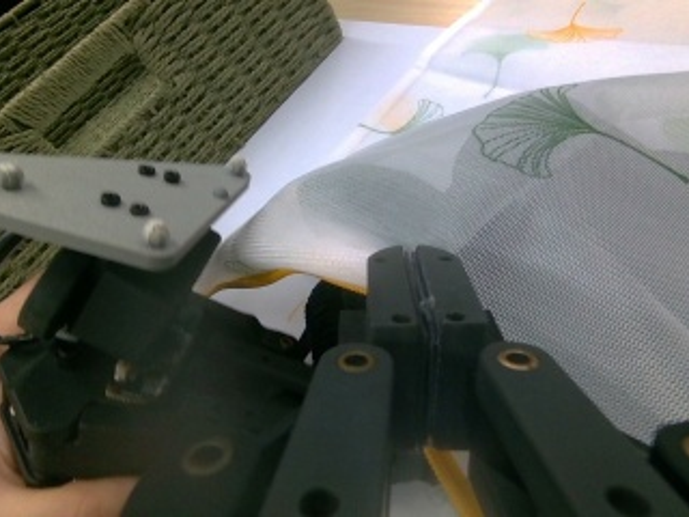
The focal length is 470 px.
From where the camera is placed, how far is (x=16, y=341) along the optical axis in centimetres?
14.0

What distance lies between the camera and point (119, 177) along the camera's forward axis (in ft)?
0.413

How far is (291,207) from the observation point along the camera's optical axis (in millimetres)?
173

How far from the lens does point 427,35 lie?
14.00 inches

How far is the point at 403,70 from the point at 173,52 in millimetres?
161

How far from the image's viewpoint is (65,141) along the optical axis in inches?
11.99

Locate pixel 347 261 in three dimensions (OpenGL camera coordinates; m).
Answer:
(0.001, -0.001, -0.144)

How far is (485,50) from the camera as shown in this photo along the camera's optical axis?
0.313 m

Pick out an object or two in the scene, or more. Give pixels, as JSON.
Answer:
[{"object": "sheer leaf-print cloth", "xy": [601, 238]}]

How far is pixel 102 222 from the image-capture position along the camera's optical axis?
0.110 metres

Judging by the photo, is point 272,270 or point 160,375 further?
point 272,270

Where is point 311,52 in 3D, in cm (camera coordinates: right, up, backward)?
(-2.7, 17.1, -39.0)

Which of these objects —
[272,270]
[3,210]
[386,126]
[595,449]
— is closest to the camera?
[595,449]

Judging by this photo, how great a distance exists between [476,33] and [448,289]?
299mm

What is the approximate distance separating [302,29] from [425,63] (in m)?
0.110

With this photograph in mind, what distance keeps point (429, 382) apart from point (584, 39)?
28.2cm

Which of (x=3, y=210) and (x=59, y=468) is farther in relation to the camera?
(x=59, y=468)

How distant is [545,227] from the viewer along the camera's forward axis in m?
0.166
